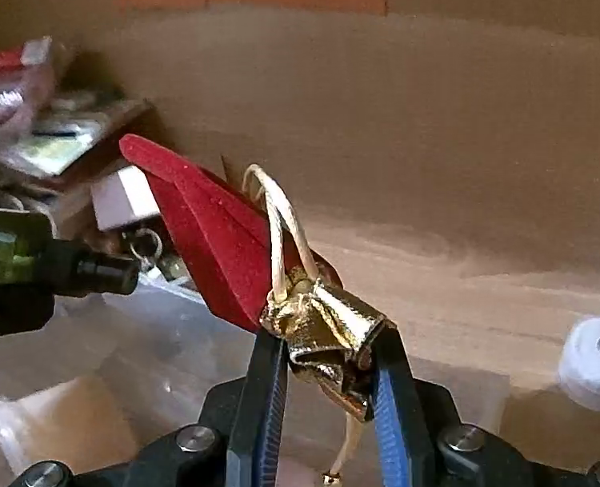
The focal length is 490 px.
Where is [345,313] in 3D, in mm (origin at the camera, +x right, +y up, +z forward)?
(10, -15, 107)

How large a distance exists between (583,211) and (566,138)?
49mm

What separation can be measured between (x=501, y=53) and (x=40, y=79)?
0.304 meters

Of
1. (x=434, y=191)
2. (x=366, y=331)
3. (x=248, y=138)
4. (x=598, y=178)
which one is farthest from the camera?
(x=248, y=138)

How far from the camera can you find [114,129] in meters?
0.324

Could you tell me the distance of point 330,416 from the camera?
0.278 m

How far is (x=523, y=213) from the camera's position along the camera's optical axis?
0.938 feet

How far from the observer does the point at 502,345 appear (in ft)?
1.064

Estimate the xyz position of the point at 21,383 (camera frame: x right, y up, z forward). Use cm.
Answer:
(-19.7, -10.0, 29.8)

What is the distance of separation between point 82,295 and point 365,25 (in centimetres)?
21.0

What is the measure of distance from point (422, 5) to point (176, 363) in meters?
0.272

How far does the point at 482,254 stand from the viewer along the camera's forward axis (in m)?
0.312

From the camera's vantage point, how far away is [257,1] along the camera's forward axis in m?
0.281

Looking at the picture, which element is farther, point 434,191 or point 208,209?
point 434,191

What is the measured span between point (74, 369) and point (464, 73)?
0.318 metres

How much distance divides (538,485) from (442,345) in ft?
0.907

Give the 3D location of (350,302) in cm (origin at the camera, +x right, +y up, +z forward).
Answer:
(1.1, -1.3, 10.9)

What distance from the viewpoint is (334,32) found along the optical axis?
274 millimetres

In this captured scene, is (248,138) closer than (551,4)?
No

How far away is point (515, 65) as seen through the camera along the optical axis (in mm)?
243

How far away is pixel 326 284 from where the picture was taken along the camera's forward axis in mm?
113

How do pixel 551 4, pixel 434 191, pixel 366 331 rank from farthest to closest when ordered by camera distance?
pixel 434 191, pixel 551 4, pixel 366 331

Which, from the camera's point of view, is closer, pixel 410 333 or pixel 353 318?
pixel 353 318
